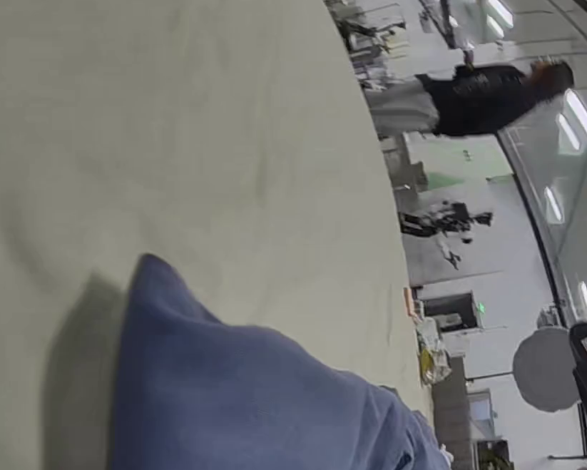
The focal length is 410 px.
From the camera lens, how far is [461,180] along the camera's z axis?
17.948 feet

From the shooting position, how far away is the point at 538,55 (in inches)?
247.03

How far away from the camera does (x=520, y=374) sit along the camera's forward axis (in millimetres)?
3467

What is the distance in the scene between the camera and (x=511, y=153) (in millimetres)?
10006

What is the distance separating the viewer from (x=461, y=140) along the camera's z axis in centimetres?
592.1

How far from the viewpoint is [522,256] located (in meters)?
8.397

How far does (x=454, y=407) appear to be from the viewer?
3.397m

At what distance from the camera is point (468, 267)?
5.099 m

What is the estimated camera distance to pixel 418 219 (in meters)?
4.736
